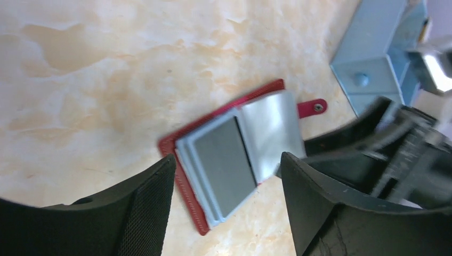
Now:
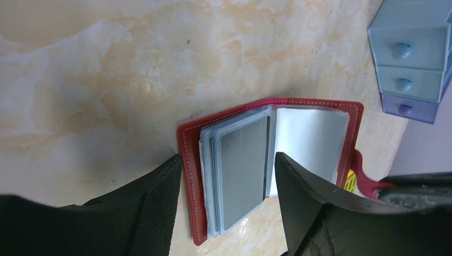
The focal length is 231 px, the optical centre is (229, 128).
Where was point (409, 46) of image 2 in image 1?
[365, 75]
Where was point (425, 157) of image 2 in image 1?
hidden
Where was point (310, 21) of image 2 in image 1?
[271, 58]
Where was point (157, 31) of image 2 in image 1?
[146, 63]
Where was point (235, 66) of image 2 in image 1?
[208, 90]
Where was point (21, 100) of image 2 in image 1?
[54, 104]
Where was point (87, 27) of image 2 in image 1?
[99, 60]
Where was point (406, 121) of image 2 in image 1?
hidden
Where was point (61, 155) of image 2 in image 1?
[74, 146]
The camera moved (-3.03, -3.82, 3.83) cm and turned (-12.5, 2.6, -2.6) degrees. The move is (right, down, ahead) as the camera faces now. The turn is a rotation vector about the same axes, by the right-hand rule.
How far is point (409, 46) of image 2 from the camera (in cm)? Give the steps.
In image 1: (365, 75)
Lens distortion: small
Corrected for the turn = (365, 75) rotated by (12.5, -2.6, 2.6) degrees = (364, 27)
Shift in x = 364 - 409 = -45 px
Pixels from centre = 364 - 229 = 135 px
Depth = (focal length * move right - pixels from centre * move ahead) / shift = (231 * (-3.03) - 135 * 3.83) / (-45) = (-699.93 - 517.05) / (-45) = -1216.98 / (-45) = 27.0 cm
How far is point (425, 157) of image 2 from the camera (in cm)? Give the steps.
In image 1: hidden, so can't triangulate
Depth ≈ 65.0 cm
